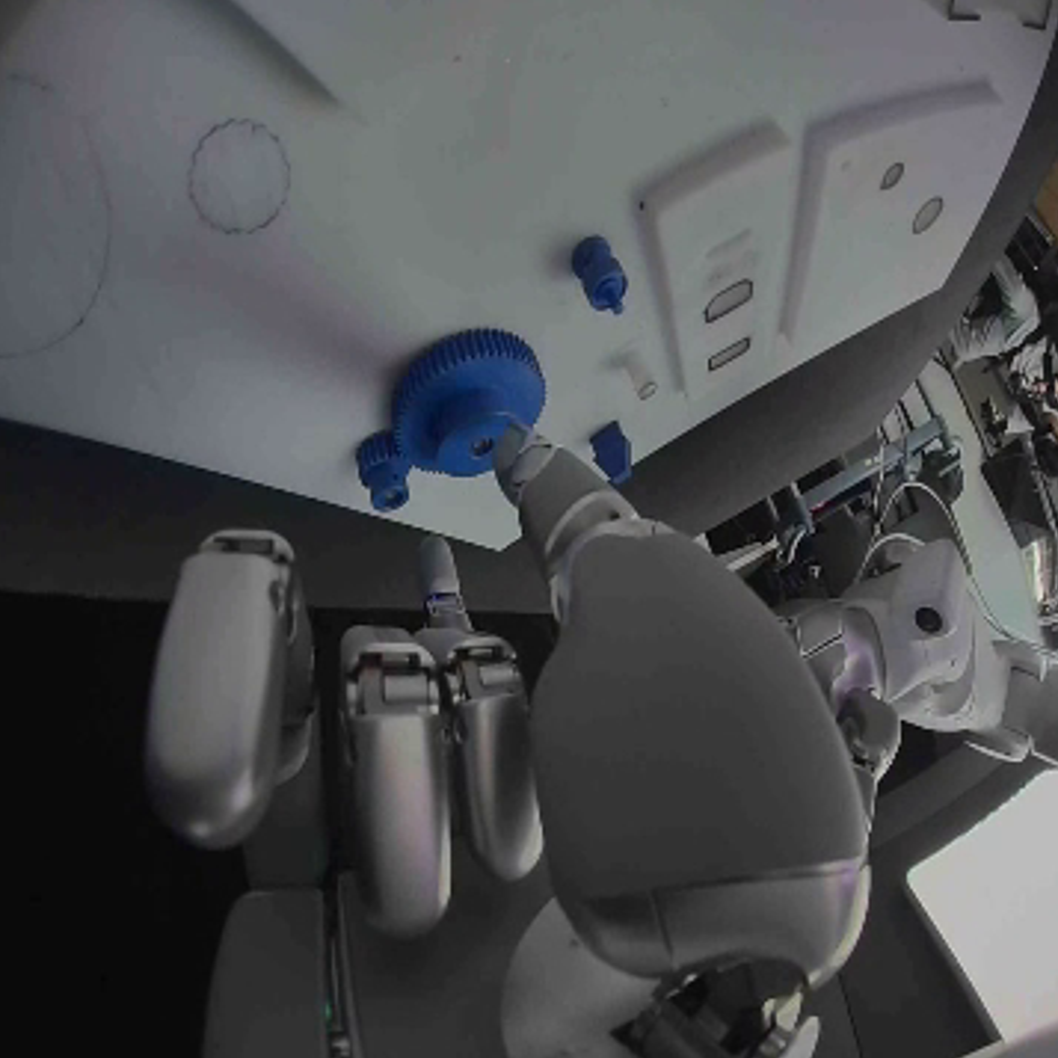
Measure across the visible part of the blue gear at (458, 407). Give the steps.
Actual span: about 5.5 cm
Opposite edges: (408, 458), (523, 343)
Span in pixels = sqrt((523 - 408)^2 + (458 - 343)^2) = 163 px
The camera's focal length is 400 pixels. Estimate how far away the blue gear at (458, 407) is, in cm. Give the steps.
Distance from the camera = focal length * actual span / span in pixels = 400 * 5.5 / 163 = 13.5 cm
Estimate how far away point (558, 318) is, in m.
0.132
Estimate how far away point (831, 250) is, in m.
0.121
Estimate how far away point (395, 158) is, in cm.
6.6
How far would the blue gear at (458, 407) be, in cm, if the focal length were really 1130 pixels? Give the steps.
Distance from the camera = focal length * actual span / span in pixels = 1130 * 5.5 / 163 = 38.1 cm
